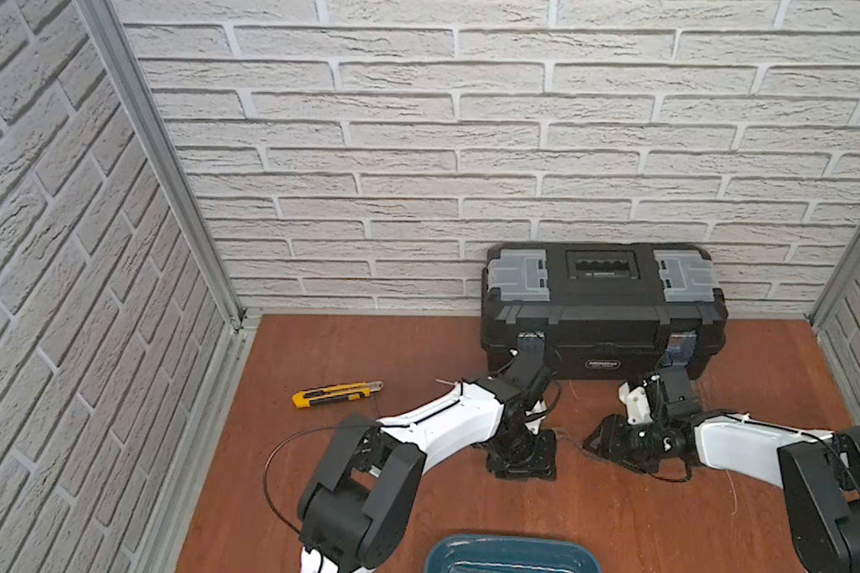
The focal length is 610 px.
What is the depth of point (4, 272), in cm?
67.6
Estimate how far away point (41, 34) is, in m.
0.74
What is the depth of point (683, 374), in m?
0.84
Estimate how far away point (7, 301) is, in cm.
67.9
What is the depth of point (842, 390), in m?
1.19
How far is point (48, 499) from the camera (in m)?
0.75
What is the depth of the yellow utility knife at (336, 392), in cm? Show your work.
Edge pixels: (290, 399), (383, 386)
Actual size ≈ 16.2 cm
Size in pixels = √((383 - 290)² + (399 - 386)²) = 94 px
Depth = focal length · actual size / size in pixels = 610 · 16.2 / 94 = 105.1 cm
